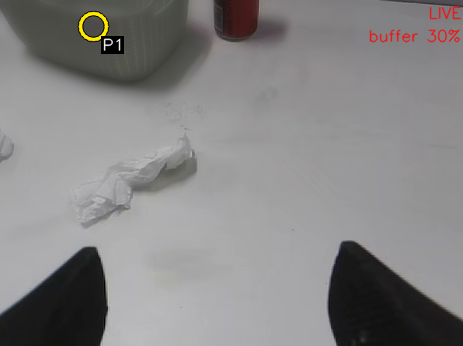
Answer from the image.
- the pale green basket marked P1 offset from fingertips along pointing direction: 37.6 cm
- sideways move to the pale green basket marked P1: left by 11.7 cm
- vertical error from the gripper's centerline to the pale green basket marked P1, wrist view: up by 3.4 cm
